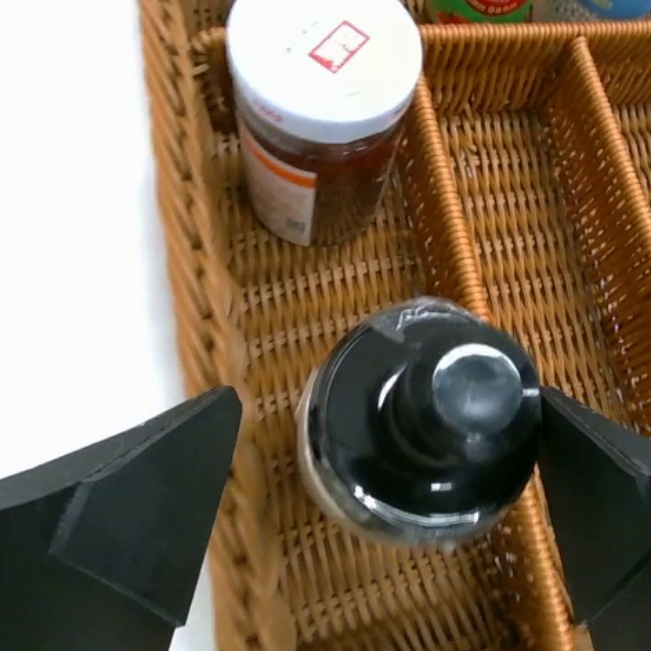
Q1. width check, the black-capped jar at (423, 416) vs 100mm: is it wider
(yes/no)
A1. no

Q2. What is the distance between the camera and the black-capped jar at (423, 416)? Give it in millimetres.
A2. 100mm

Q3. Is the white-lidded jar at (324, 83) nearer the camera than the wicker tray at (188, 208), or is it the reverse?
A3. the white-lidded jar

